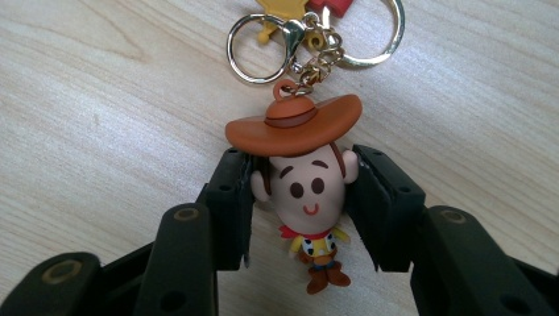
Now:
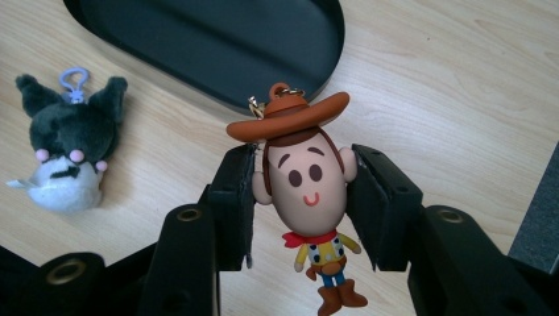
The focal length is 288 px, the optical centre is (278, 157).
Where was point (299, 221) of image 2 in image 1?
moved
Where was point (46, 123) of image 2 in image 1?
out of view
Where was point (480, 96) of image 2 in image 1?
out of view
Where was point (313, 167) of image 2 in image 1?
moved
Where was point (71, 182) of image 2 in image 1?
out of view
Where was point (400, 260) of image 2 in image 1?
on the gripper
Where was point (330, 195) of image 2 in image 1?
moved
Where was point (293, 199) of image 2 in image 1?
moved
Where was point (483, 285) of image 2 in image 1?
on the gripper
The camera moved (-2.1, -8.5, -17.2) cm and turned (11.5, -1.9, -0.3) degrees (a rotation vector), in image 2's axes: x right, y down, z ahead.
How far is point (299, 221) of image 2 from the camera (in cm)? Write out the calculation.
Match in image 1: it moved, so can't triangulate
Estimated depth ~ 9.1 cm
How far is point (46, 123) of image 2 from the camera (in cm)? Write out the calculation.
Match in image 1: out of view, so can't triangulate
Estimated depth ~ 24.7 cm
